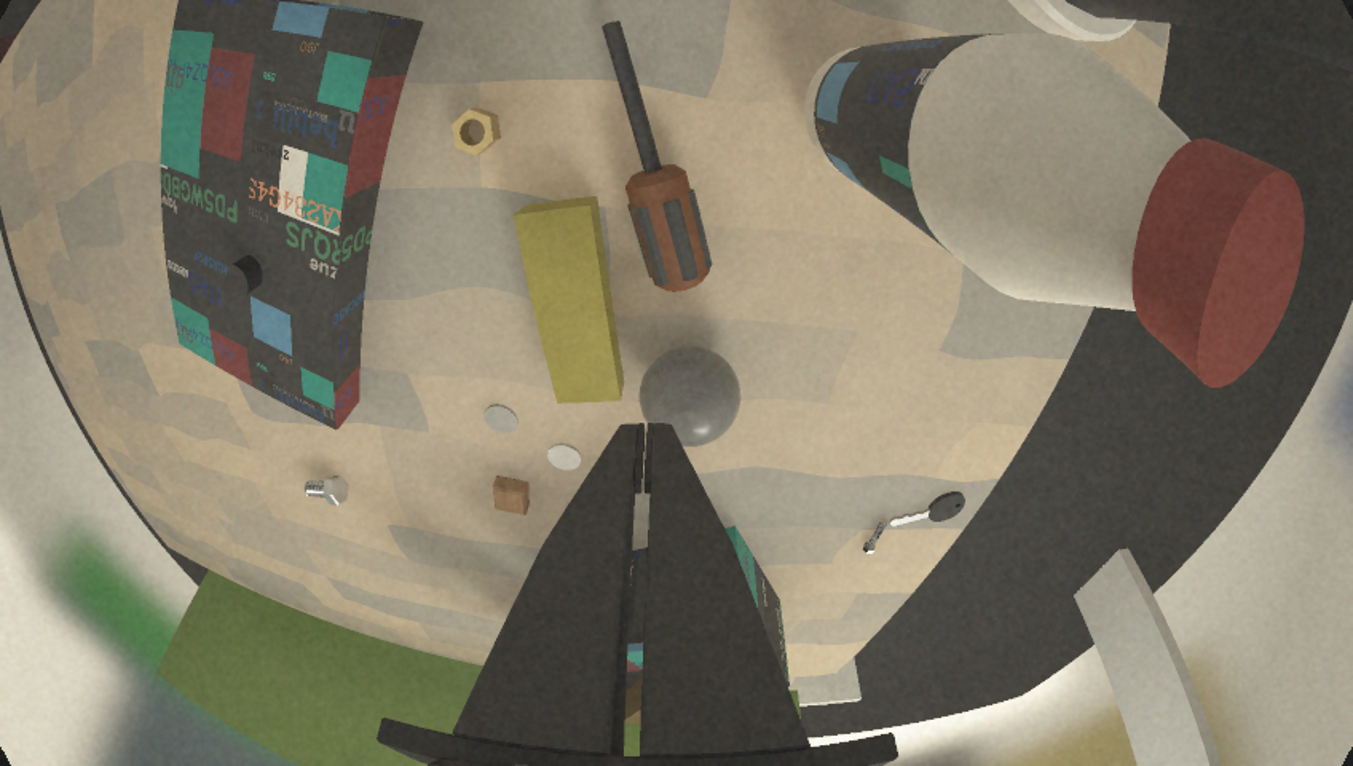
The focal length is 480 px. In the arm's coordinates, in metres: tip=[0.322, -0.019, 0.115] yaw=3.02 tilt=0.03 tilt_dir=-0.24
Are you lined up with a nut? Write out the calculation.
Nut: pixel (465, 136)
Spot straight below the gripper: (656, 336)
Offset right in the picture ≈ -0.070 m
Offset up in the picture ≈ 0.093 m
Picture right, in the arm's axes = (cos(yaw), sin(yaw)) = (cos(3.02), sin(3.02)) = (-0.993, 0.121)
Picture up, in the arm's axes = (-sin(yaw), cos(yaw)) = (-0.121, -0.993)
Move = offset right × picture right + offset up × picture up = -0.070 × (-0.993, 0.121) + 0.093 × (-0.121, -0.993) = (0.058, -0.101) m
New position = tip + move = (0.322, -0.019) + (0.058, -0.101) = (0.380, -0.120) m
Length of the move = √(0.058² + (-0.101)²) = 0.116 m
Lined up (within 0.02 m)? 0.116 ≥ 0.02, so no
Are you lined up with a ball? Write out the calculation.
Ball: pixel (691, 393)
Spot straight below the gripper: (656, 336)
Offset right in the picture ≈ 0.015 m
Offset up in the picture ≈ -0.003 m
Picture right, in the arm's axes = (cos(yaw), sin(yaw)) = (cos(3.02), sin(3.02)) = (-0.993, 0.121)
Picture up, in the arm's axes = (-sin(yaw), cos(yaw)) = (-0.121, -0.993)
Move = offset right × picture right + offset up × picture up = 0.015 × (-0.993, 0.121) + (-0.003) × (-0.121, -0.993) = (-0.015, 0.005) m
New position = tip + move = (0.322, -0.019) + (-0.015, 0.005) = (0.307, -0.014) m
Length of the move = √((-0.015)² + 0.005²) = 0.016 m
Lined up (within 0.02 m)? 0.016 < 0.02, so yes
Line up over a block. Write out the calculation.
Block: pixel (571, 297)
Spot straight below the gripper: (656, 336)
Offset right in the picture ≈ -0.031 m
Offset up in the picture ≈ 0.026 m
Picture right, in the arm's axes = (cos(yaw), sin(yaw)) = (cos(3.02), sin(3.02)) = (-0.993, 0.121)
Picture up, in the arm's axes = (-sin(yaw), cos(yaw)) = (-0.121, -0.993)
Move = offset right × picture right + offset up × picture up = -0.031 × (-0.993, 0.121) + 0.026 × (-0.121, -0.993) = (0.028, -0.030) m
New position = tip + move = (0.322, -0.019) + (0.028, -0.030) = (0.350, -0.049) m
Length of the move = √(0.028² + (-0.030)²) = 0.041 m
Lined up before the move (within 0.02 m)? 0.041 ≥ 0.02, so no
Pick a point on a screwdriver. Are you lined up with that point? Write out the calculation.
Screwdriver: pixel (659, 192)
Spot straight below the gripper: (656, 336)
Offset right in the picture ≈ 0.005 m
Offset up in the picture ≈ 0.069 m
Picture right, in the arm's axes = (cos(yaw), sin(yaw)) = (cos(3.02), sin(3.02)) = (-0.993, 0.121)
Picture up, in the arm's axes = (-sin(yaw), cos(yaw)) = (-0.121, -0.993)
Move = offset right × picture right + offset up × picture up = 0.005 × (-0.993, 0.121) + 0.069 × (-0.121, -0.993) = (-0.013, -0.068) m
New position = tip + move = (0.322, -0.019) + (-0.013, -0.068) = (0.309, -0.087) m
Length of the move = √((-0.013)² + (-0.068)²) = 0.069 m
Lined up (within 0.02 m)? 0.069 ≥ 0.02, so no
